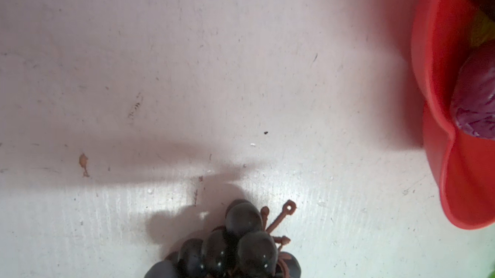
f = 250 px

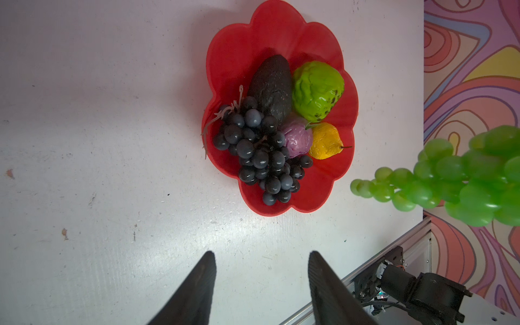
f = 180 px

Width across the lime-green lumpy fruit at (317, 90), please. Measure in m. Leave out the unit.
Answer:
0.068
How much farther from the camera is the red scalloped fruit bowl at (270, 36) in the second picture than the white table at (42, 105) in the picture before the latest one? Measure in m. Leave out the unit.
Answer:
0.133
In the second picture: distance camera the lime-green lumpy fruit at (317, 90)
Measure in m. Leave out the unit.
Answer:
0.234
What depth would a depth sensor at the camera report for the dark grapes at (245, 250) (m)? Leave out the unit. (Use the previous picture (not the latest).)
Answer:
0.105
